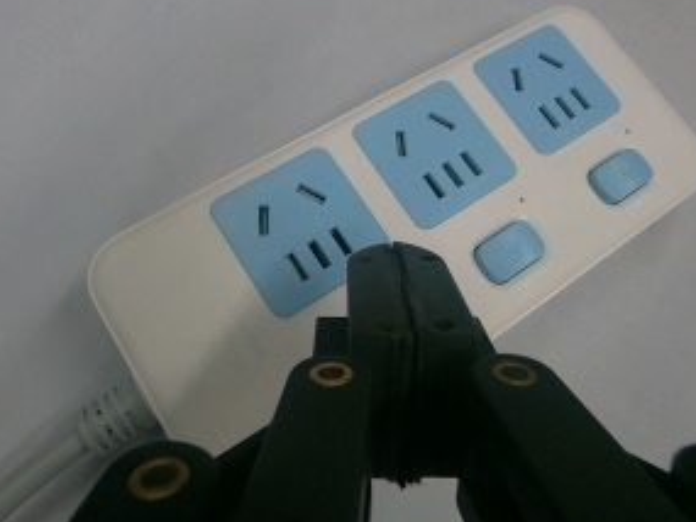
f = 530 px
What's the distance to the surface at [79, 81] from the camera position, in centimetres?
approximately 16.8 centimetres
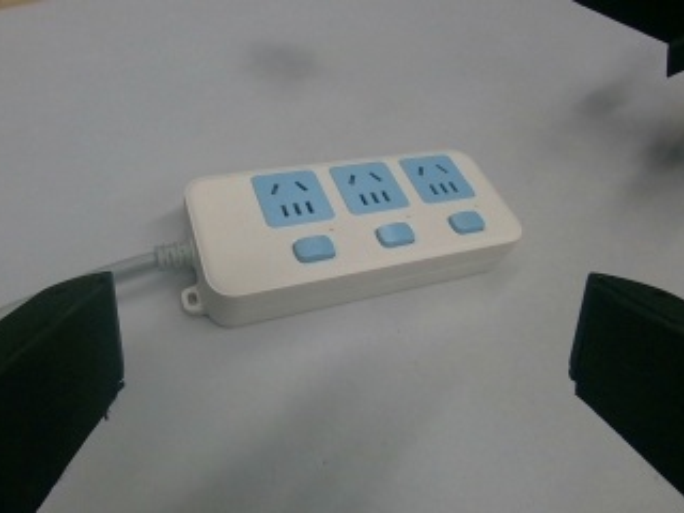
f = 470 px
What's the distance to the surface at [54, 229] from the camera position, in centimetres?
approximately 22.2 centimetres
